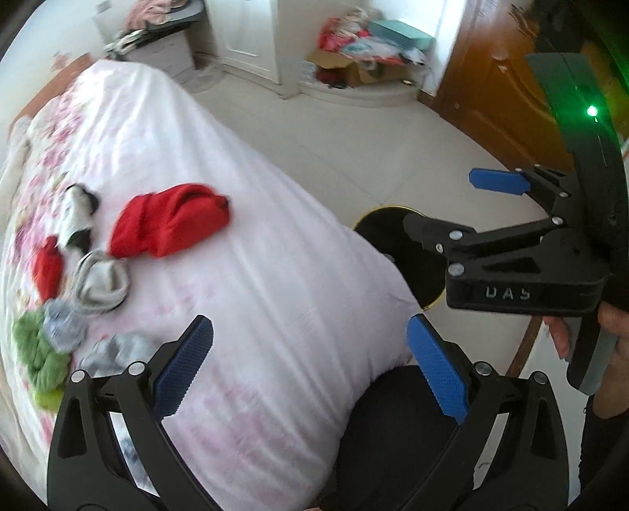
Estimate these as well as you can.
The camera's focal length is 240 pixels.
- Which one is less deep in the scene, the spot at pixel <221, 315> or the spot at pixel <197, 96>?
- It's the spot at pixel <221, 315>.
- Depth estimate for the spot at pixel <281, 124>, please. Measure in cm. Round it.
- 99 cm or so.
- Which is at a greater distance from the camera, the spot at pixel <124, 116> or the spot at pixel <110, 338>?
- That's the spot at pixel <124, 116>.
